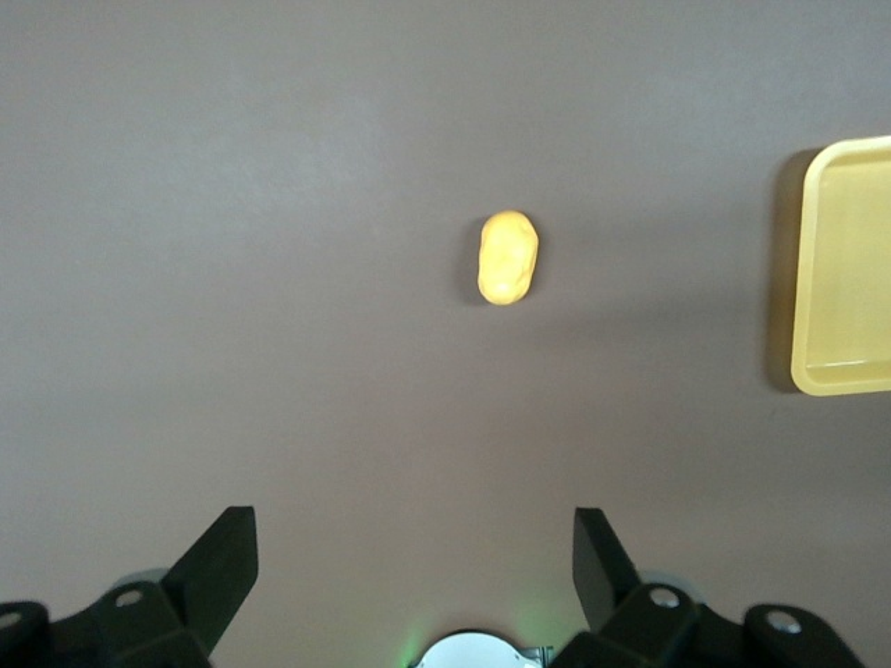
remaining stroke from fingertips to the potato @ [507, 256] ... 14.4 in
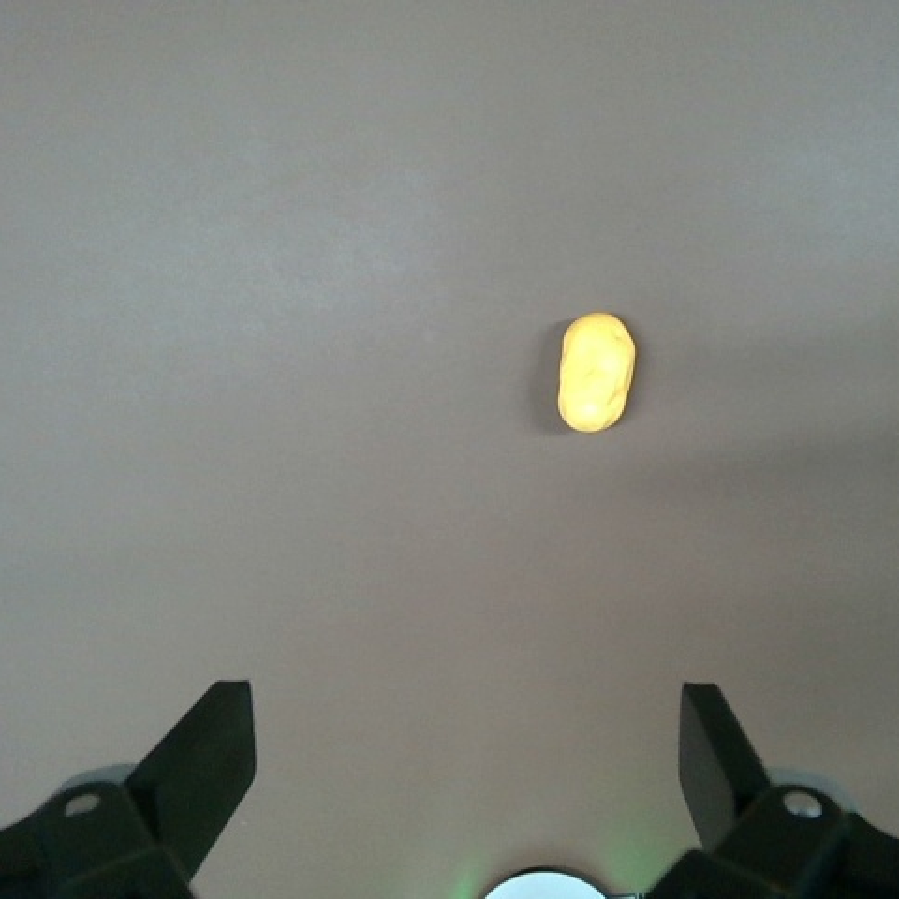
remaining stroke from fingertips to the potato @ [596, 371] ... 15.6 in
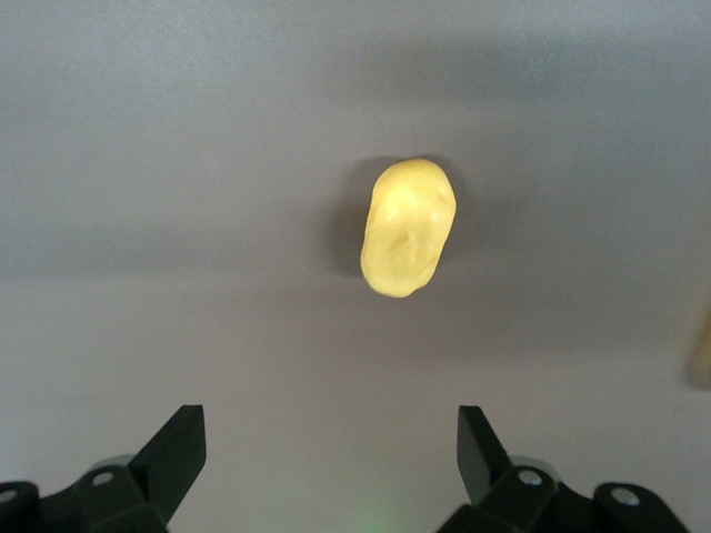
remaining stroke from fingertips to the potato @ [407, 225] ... 4.3 in
